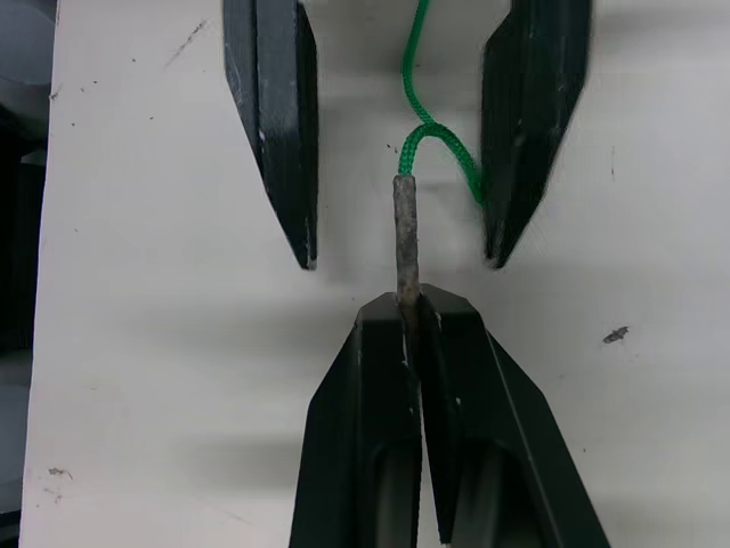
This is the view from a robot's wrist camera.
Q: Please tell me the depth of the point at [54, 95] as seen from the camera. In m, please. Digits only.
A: 0.138
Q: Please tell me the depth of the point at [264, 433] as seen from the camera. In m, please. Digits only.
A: 0.120
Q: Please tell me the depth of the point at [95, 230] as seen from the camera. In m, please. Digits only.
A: 0.131
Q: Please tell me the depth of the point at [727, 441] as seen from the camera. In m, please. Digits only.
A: 0.114
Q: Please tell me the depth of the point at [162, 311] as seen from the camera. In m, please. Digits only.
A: 0.126
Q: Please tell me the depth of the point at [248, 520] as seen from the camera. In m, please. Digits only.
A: 0.117
